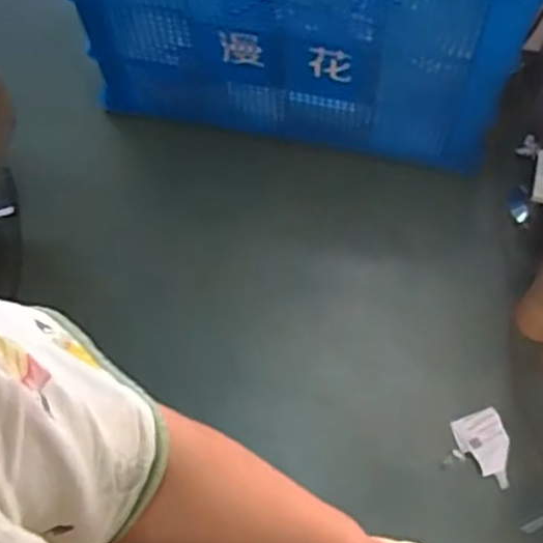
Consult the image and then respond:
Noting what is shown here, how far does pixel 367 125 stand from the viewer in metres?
1.411

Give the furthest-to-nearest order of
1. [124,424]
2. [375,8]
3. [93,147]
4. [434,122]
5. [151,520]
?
[93,147], [434,122], [375,8], [151,520], [124,424]

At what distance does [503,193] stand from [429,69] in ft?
1.063

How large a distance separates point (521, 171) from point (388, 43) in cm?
41.5

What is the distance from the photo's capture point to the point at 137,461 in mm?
354

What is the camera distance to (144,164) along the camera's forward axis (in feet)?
4.965

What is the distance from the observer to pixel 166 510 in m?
0.397

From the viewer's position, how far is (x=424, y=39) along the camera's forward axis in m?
1.205

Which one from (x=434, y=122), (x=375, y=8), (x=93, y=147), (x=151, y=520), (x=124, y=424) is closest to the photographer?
(x=124, y=424)

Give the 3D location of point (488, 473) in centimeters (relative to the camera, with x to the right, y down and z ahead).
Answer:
(36.1, 33.2, 124.4)

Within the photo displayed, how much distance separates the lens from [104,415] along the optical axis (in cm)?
33.6

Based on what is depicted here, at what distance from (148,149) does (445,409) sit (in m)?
0.754

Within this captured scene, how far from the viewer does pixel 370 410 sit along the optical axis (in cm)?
133.2

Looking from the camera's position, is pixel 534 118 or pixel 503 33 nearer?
pixel 503 33

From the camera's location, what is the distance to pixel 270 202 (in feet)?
4.849

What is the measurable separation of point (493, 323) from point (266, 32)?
0.631 metres

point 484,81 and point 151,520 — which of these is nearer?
point 151,520

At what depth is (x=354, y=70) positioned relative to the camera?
130.5cm

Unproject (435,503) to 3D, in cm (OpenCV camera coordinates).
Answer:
(27.4, 38.3, 125.1)

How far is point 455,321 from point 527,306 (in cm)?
14.8

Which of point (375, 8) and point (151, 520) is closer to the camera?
point (151, 520)

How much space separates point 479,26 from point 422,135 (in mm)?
274

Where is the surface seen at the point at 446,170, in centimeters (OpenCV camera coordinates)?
(33.7, -19.4, 145.2)
